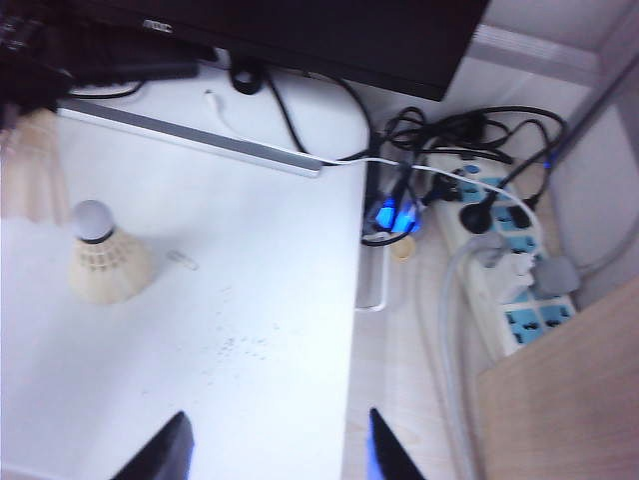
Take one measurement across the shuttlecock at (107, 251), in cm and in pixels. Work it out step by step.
Actual size ≈ 5.5 cm
Edges: (74, 250), (149, 254)
Size in pixels = sqrt((149 - 74)^2 + (254 - 250)^2) = 75 px
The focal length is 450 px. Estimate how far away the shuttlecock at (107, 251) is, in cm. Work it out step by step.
Depth = focal length * actual size / size in pixels = 450 * 5.5 / 75 = 33.0 cm
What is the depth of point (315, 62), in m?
0.421
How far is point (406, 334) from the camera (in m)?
0.455
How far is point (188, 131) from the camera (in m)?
0.462
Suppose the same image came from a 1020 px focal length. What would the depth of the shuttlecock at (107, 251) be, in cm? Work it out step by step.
Depth = focal length * actual size / size in pixels = 1020 * 5.5 / 75 = 74.8 cm
